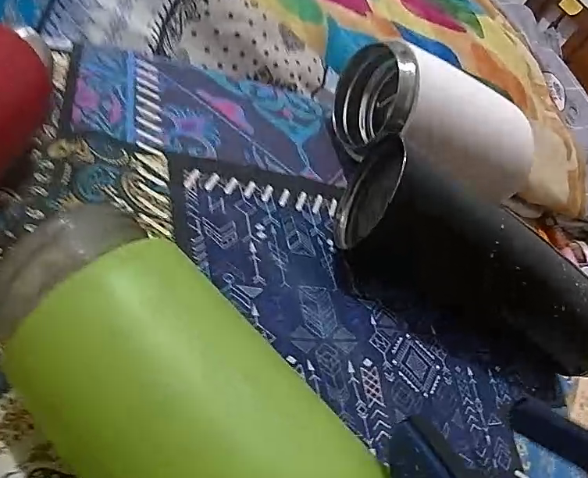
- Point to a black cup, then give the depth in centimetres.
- (479, 265), 21.8 cm
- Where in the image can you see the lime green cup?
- (229, 429)
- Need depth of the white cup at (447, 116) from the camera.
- 26.9 cm.
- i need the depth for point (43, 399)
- 9.4 cm.
